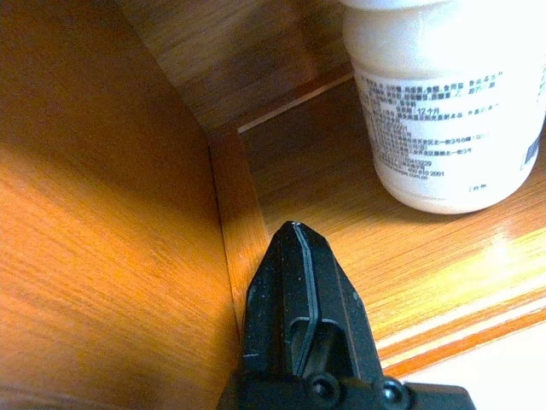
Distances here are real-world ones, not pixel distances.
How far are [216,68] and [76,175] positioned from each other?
0.156 metres

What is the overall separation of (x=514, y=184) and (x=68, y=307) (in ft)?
0.415

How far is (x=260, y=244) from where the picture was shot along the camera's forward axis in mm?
141

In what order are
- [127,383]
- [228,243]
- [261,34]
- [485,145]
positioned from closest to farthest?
[127,383]
[485,145]
[228,243]
[261,34]

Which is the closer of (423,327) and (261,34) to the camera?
(423,327)

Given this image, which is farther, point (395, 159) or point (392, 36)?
point (395, 159)

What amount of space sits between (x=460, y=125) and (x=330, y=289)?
6.0 cm

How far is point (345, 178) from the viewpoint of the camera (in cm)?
14.2

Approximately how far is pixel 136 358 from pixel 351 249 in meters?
0.080

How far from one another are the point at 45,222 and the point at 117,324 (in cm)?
2.5

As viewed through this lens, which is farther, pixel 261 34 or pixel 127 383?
pixel 261 34

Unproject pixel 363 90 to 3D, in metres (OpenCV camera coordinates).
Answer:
(0.028, -0.035, 0.102)

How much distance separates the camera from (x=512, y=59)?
0.078 meters

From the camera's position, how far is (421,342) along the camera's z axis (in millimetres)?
100

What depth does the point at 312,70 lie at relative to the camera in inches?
8.60

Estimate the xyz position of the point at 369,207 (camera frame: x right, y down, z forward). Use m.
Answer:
(0.037, 0.000, 0.128)

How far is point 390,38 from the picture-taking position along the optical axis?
3.13 inches

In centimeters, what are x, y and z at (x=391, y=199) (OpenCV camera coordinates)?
(4.4, -0.2, 12.5)

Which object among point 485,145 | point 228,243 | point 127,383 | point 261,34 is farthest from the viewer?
point 261,34

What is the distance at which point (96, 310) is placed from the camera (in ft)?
0.217

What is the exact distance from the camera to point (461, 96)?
8.5cm

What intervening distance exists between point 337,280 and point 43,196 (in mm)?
65

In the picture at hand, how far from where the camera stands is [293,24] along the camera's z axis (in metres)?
0.199
